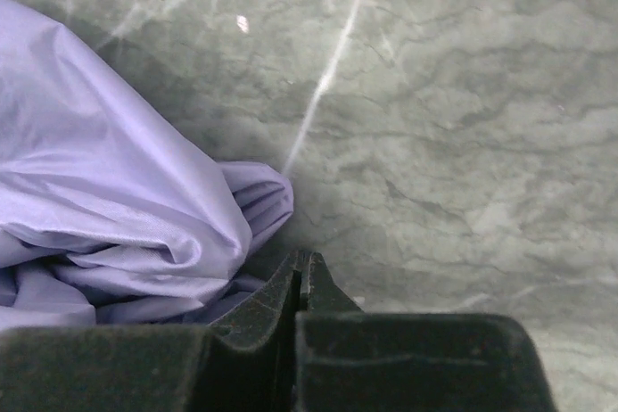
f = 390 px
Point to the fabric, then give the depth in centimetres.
<97, 196>, 13.7 centimetres
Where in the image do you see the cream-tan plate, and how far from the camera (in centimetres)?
I don't see the cream-tan plate anywhere in the frame.
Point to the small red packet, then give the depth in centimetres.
The camera can't see the small red packet from here.
